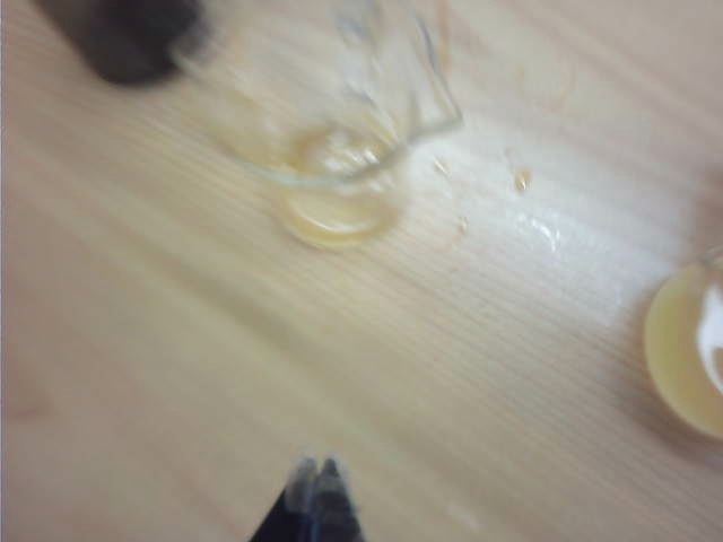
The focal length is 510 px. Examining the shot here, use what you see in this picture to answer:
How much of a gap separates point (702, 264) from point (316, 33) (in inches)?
6.48

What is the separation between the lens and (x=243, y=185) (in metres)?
0.193

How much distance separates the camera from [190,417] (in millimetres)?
173

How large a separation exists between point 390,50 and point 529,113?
60 mm

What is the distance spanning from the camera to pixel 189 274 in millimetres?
185

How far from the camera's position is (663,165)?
18.7 cm

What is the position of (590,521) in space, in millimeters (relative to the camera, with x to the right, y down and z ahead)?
(69, 78, 160)

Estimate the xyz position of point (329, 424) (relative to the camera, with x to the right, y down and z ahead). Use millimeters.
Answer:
(-13, 51, 170)

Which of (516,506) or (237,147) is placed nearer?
(516,506)

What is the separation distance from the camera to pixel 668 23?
201 mm

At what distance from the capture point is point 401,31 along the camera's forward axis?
0.675 feet

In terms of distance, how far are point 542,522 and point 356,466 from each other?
0.060 meters

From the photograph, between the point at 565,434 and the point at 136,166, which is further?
the point at 136,166

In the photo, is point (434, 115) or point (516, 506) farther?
point (434, 115)

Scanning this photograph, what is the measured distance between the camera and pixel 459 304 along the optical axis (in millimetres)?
178

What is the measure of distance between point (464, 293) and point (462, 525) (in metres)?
0.074

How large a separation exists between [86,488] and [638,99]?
238mm

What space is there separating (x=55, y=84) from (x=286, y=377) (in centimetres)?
15.1

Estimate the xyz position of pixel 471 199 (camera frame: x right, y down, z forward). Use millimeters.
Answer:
(38, -26, 187)

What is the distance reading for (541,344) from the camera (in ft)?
0.569

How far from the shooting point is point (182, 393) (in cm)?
17.5
